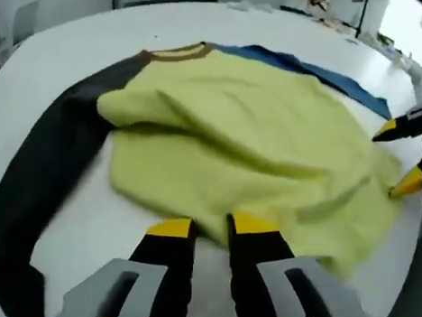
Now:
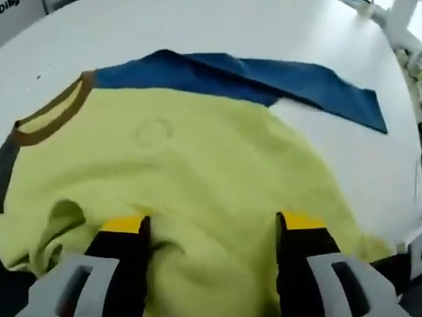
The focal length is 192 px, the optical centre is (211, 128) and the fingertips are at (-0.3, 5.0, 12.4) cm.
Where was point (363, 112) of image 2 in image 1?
[375, 105]
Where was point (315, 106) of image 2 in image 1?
[343, 92]
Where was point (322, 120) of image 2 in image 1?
[347, 100]
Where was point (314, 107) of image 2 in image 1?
[343, 92]
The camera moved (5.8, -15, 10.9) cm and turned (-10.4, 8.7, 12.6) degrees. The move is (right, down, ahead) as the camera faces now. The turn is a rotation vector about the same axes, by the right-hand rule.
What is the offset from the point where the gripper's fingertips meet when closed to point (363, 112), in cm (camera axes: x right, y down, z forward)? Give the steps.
In image 1: (375, 105)
Lens distortion: too large to triangulate
Depth by eye ≈ 21.7 cm
Right of the camera ≈ 22.6 cm
Down from the camera ≈ -2.3 cm
Offset = (right, down, depth) − fingertips = (22.6, -2.3, 21.7) − (-0.3, 5.0, 12.4) = (22.9, -7.3, 9.3) cm
If I closed now, would that point be between the fingertips? no
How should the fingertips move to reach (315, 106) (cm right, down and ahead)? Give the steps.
In image 1: (343, 92)
Lens distortion: too large to triangulate
Depth by eye ≈ 21.3 cm
Right of the camera ≈ 12.9 cm
Down from the camera ≈ -2.7 cm
Offset = (right, down, depth) − fingertips = (12.9, -2.7, 21.3) − (-0.3, 5.0, 12.4) = (13.2, -7.7, 8.9) cm
If I closed now, would that point be between the fingertips? no
